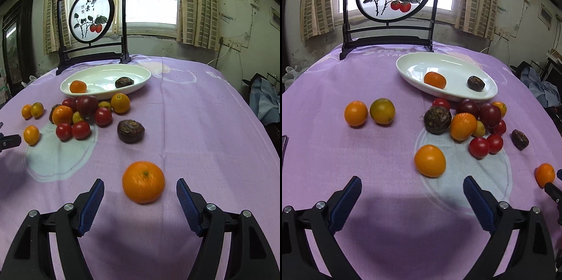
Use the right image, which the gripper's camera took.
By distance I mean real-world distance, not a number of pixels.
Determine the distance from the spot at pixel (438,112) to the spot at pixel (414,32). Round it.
107 centimetres
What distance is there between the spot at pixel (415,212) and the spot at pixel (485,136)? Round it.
17 centimetres
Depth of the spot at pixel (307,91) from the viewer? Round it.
22 centimetres
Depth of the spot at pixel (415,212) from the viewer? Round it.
13 centimetres
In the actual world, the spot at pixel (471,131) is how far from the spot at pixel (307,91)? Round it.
38 centimetres
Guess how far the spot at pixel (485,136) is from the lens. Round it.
21 centimetres
